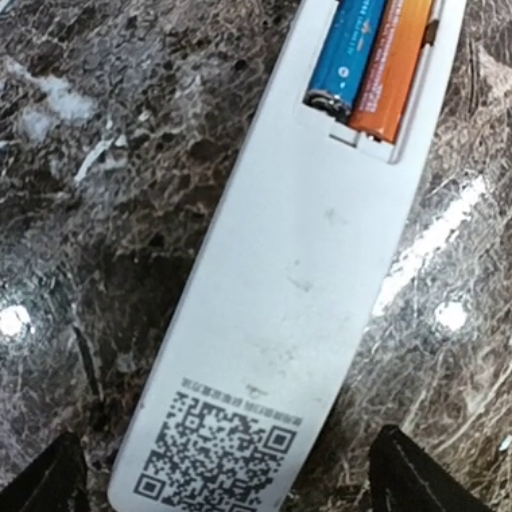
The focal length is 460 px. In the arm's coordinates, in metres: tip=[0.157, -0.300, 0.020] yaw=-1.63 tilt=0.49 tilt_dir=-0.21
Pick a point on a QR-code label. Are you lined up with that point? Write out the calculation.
QR-code label: pixel (213, 458)
Spot straight below the gripper: (229, 455)
Error right in the image: about -0.004 m
Error up in the image: about 0.005 m
Image right, in the arm's axes = (cos(yaw), sin(yaw)) = (cos(-1.63), sin(-1.63)) = (-0.059, -0.998)
Image up, in the arm's axes = (-sin(yaw), cos(yaw)) = (0.998, -0.059)
Move = error right * image right + error up * image up = -0.004 * (-0.059, -0.998) + 0.005 * (0.998, -0.059) = (0.005, 0.004) m
Goal = tip + move = (0.157, -0.300) + (0.005, 0.004) = (0.162, -0.296) m
Length of the move = sqrt(0.005^2 + 0.004^2) = 0.006 m
Lined up (within 0.02 m)? 0.006 < 0.02, so yes
